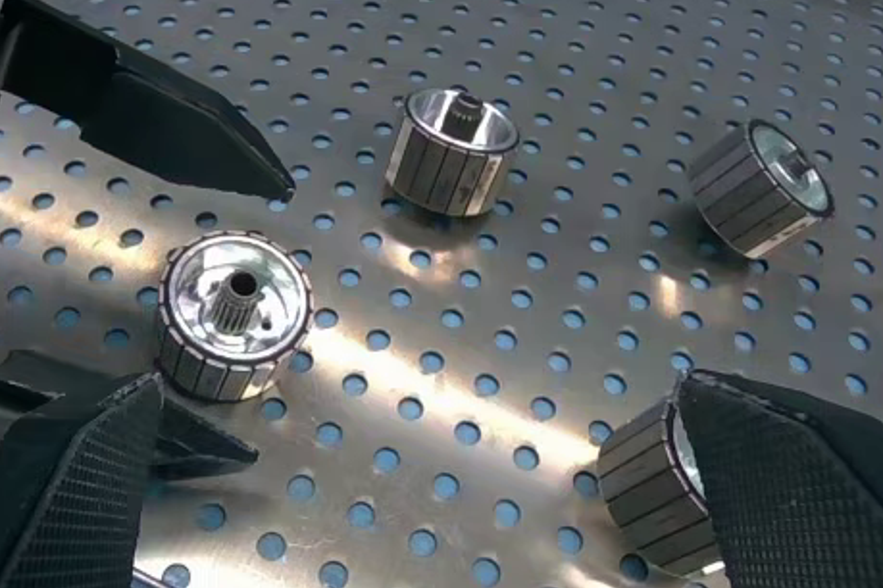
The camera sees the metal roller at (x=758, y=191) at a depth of 10 inches.
